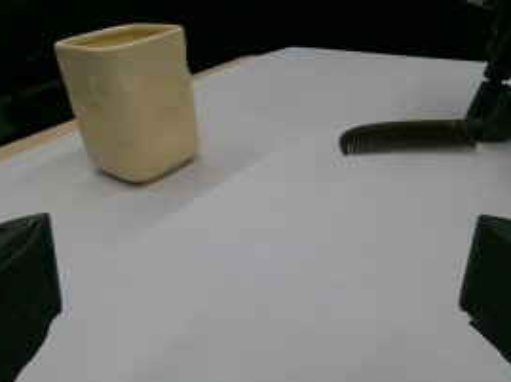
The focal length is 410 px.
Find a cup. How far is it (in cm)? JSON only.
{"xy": [132, 105], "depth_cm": 30.5}
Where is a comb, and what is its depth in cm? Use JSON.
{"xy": [407, 139], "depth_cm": 36.6}
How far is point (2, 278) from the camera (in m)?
0.07
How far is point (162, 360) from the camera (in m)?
0.20
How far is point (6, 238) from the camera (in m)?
0.08
